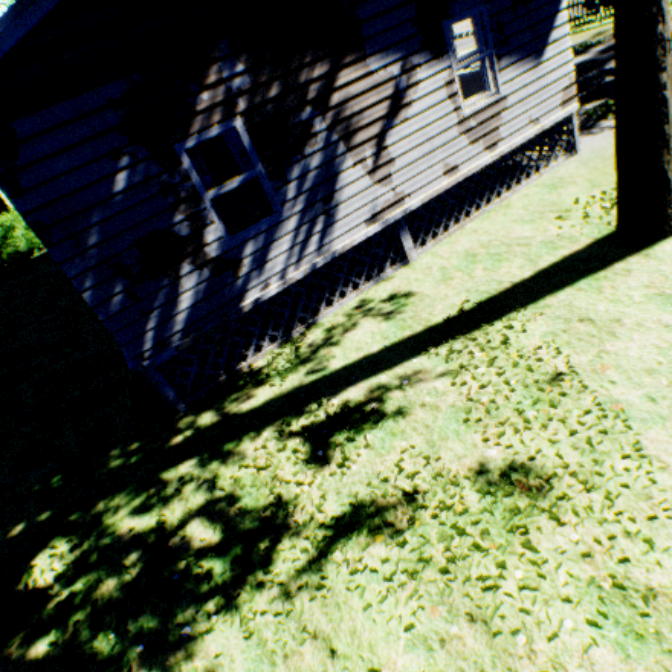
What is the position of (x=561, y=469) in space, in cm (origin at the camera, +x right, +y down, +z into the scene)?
(219, 129, 458)

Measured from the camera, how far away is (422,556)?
438 centimetres

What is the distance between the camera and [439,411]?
19.3 ft

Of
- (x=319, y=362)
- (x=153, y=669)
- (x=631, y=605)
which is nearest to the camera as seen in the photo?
(x=631, y=605)

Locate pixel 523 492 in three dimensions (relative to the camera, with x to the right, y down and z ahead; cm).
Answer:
(180, 149, 454)

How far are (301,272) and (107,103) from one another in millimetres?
3507

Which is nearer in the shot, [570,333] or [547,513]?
[547,513]

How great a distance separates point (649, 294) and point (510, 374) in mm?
2189

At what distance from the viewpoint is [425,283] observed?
337 inches

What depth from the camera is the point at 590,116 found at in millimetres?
12183

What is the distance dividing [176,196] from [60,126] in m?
1.53

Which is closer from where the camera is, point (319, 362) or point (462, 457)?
point (462, 457)

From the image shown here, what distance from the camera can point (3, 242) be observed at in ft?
85.0

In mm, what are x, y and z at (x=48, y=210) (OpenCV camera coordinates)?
(-3609, -1594, 6470)

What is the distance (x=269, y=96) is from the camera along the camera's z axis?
23.8ft

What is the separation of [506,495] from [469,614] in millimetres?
1144

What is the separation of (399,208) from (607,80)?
1071cm

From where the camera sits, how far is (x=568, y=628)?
3522 mm

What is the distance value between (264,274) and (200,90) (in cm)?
274

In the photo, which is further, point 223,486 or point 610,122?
point 610,122

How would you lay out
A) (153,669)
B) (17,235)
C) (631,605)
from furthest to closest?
1. (17,235)
2. (153,669)
3. (631,605)

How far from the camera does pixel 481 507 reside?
4534mm

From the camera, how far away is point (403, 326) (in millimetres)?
7704
